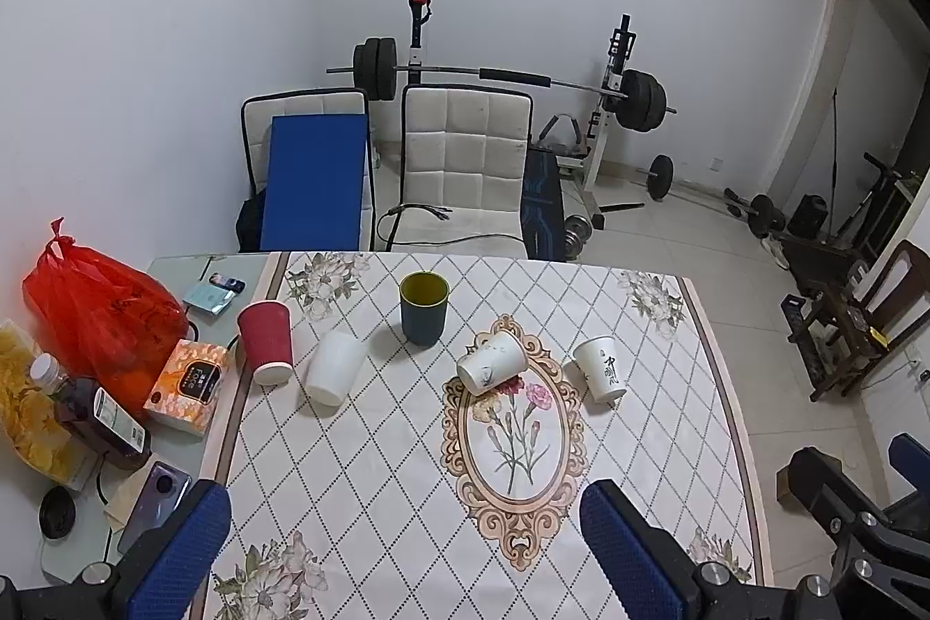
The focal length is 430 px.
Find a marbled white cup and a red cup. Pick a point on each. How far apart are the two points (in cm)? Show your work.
Marbled white cup: at (490, 362), depth ≈ 59.3 cm
Red cup: at (266, 342), depth ≈ 60.7 cm
Gap across the image ≈ 32.5 cm
Depth gap = 60.7 - 59.3 = 1.4 cm
Straight-line distance = √(gap across the image² + depth gap²) = √(32.5² + 1.4²) = 32.5 cm
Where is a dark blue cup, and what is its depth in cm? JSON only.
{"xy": [425, 309], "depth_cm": 60.5}
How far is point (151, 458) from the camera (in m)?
0.563
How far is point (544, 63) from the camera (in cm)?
179.2
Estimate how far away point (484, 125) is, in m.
1.155
